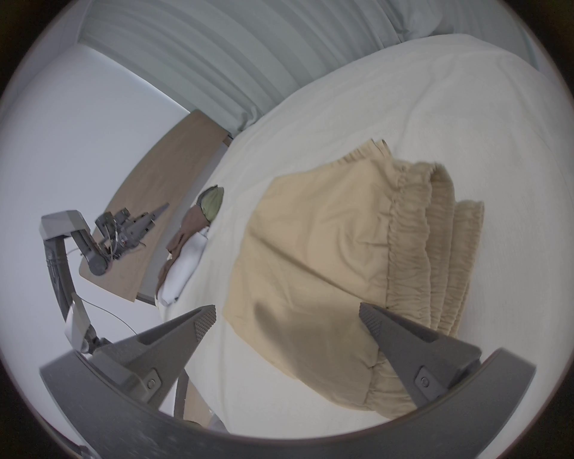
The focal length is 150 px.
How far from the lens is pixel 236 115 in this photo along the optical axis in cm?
107.8

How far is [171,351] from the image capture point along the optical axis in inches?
1.81

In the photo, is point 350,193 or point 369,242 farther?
point 350,193

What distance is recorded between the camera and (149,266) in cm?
72.3

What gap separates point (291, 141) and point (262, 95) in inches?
38.02

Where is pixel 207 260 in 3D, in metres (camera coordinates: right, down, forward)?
(-0.209, 0.081, 0.383)

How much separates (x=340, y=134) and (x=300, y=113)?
342 millimetres

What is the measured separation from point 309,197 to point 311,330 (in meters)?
0.151

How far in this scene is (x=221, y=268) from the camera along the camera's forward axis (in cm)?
31.4

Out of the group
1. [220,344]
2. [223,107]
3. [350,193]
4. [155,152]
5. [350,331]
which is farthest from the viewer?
[223,107]

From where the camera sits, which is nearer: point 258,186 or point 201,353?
point 201,353

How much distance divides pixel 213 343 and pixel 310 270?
22.4cm

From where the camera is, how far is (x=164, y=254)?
0.803 meters

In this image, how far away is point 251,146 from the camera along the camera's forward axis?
66.3cm

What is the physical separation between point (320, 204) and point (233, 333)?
0.220 m

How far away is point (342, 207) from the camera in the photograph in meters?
0.154

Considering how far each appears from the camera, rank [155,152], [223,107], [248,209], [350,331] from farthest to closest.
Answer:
[223,107] → [155,152] → [248,209] → [350,331]

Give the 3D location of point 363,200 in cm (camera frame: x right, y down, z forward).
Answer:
(7.5, -2.9, 14.1)

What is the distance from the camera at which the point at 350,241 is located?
132 millimetres

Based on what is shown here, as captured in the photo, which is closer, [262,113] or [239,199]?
[239,199]

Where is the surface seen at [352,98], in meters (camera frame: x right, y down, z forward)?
(0.173, -0.343, 0.309)

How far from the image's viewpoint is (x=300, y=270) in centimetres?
14.8

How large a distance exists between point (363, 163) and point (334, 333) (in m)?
0.176
